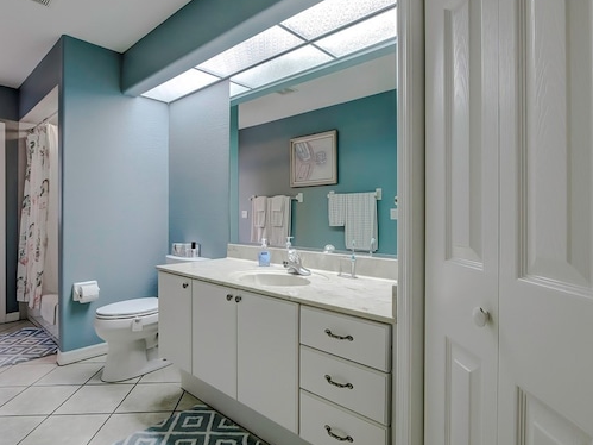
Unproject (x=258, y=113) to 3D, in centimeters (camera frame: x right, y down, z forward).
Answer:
(-27, -79, 242)

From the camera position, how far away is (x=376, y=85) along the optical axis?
1814mm

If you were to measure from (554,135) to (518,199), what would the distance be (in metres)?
0.13

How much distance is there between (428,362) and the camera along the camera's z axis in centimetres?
100

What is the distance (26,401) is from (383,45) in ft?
9.56

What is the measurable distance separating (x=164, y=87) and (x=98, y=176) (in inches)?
35.5

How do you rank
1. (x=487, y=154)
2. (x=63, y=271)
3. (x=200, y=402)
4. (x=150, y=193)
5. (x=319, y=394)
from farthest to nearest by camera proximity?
(x=150, y=193) > (x=63, y=271) > (x=200, y=402) > (x=319, y=394) > (x=487, y=154)

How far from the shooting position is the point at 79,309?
2.60 m

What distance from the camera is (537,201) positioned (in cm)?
63

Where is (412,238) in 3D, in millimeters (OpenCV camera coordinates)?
(348, 47, 1001)

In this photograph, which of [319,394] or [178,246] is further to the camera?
[178,246]

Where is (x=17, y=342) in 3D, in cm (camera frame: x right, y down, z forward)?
(-249, 106, 305)

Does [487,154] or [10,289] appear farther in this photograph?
[10,289]

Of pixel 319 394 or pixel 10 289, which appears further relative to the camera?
pixel 10 289

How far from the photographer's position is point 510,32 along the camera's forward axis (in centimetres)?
66

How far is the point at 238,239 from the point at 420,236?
67.4 inches

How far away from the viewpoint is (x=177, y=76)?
2530 mm

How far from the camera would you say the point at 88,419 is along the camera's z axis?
73.7 inches

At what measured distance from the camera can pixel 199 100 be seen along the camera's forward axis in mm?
2790

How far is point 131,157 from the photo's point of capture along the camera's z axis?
288cm

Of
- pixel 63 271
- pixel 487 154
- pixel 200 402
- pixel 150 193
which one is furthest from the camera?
pixel 150 193

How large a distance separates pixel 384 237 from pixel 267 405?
0.97m

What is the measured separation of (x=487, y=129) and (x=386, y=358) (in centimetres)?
76
